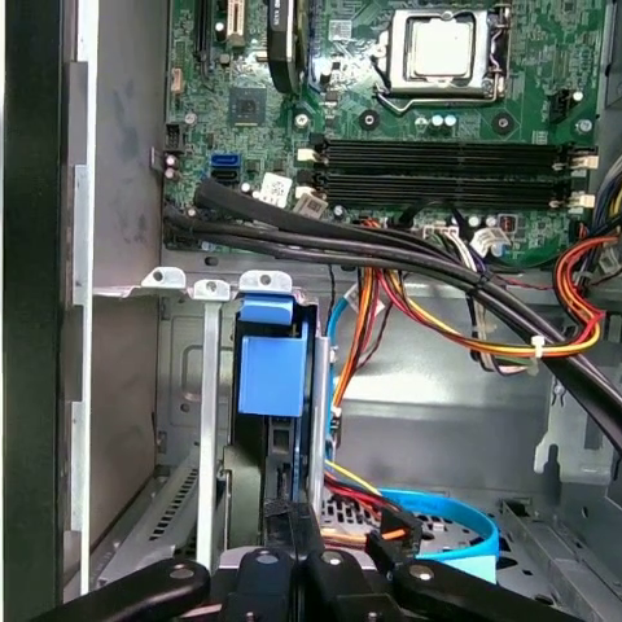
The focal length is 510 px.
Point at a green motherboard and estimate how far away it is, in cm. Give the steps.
Location: (227, 109)
Opposite edges: (167, 104), (596, 104)
Apparent size = 596 − 167 = 429 px
Real size ≈ 24.5 cm
Distance = focal length × real size / apparent size = 510 × 24.5 / 429 = 29.1 cm
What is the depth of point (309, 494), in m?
0.18
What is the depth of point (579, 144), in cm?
28.4
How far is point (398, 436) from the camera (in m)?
0.32
